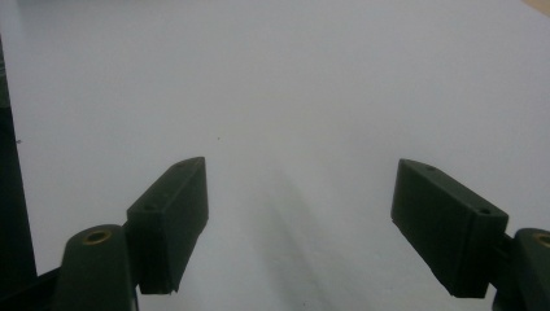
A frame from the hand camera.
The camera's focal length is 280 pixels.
* **distance from point (x=291, y=230) to point (x=113, y=99) (mm):** 175
* **depth at point (x=113, y=99) (mm):** 227
* **point (x=113, y=96) or point (x=291, y=230) farther away:** point (x=113, y=96)
* **sensor-to-point (x=422, y=114) distance (mm):** 228
* **sensor-to-point (x=389, y=298) distance (mm):** 159
* **lens-to-point (x=298, y=171) distance (mm):** 199
* **point (x=354, y=248) distance from lens (mm):** 173
